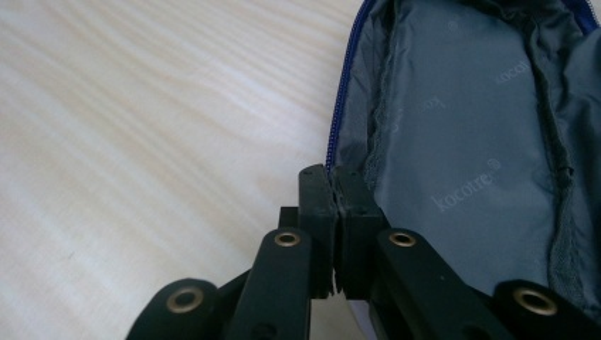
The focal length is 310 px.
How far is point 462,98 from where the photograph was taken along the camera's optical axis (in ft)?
0.62

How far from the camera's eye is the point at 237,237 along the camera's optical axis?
0.483 ft

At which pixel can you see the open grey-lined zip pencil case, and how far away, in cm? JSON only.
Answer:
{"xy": [459, 106], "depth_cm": 18.6}

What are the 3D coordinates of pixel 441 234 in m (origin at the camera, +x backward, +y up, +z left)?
(-0.157, -0.033, -0.072)

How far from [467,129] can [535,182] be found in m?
0.04

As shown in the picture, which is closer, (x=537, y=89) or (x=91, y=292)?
(x=91, y=292)

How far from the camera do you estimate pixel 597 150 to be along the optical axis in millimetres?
163

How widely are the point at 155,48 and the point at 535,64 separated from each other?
0.803 ft

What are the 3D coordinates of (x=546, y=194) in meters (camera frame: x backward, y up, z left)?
(-0.164, -0.013, -0.132)

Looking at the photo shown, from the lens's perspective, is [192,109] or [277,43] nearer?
[192,109]

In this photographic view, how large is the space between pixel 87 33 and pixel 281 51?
13.0 cm

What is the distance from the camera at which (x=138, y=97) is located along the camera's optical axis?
0.595 ft

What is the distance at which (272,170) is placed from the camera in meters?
0.16

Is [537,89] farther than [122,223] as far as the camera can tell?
Yes

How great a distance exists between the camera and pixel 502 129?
0.18 metres

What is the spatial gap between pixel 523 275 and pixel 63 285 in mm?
207

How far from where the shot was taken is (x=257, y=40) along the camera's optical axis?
20.7 cm

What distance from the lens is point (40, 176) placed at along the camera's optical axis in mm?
157
